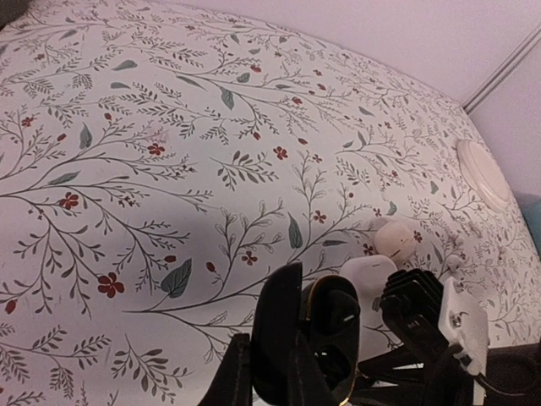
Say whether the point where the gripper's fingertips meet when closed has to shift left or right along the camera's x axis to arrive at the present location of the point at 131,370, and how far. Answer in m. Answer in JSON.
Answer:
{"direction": "left", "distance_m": 0.090}

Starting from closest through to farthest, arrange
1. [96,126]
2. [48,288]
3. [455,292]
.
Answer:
1. [455,292]
2. [48,288]
3. [96,126]

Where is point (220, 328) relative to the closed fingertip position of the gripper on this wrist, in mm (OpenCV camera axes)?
(-35, 40, 97)

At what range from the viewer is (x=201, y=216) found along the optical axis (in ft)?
0.756

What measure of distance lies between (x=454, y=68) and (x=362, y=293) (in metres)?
0.726

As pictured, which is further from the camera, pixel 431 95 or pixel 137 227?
pixel 431 95

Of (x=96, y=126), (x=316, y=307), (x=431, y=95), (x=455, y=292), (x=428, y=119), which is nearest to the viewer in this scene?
(x=316, y=307)

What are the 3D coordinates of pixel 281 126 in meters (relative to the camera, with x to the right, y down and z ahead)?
(0.015, -0.084, 0.324)

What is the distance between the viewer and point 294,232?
0.257 metres

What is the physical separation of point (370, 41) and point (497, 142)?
51.4 cm

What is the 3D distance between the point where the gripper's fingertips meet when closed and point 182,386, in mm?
113

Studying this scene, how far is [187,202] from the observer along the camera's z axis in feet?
0.760

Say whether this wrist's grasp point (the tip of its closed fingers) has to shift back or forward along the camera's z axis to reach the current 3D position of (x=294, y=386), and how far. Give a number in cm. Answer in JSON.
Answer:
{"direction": "back", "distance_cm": 3.1}

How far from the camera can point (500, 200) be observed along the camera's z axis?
45.5 cm

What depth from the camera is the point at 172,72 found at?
12.02 inches

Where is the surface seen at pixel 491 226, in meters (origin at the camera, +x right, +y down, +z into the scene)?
(0.422, 0.051, 0.431)

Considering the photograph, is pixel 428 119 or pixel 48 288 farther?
pixel 428 119

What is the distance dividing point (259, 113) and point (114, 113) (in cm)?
15.9

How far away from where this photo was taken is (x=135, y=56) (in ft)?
0.981

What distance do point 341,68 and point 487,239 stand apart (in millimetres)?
402

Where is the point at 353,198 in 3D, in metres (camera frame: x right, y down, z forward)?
(0.094, -0.001, 0.309)

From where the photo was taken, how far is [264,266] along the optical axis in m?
0.229

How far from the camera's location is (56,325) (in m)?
0.144

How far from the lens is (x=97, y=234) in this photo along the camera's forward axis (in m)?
0.188

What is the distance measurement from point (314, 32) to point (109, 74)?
414 mm

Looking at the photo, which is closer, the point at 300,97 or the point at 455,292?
the point at 455,292

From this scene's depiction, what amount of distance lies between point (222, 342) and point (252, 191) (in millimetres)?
134
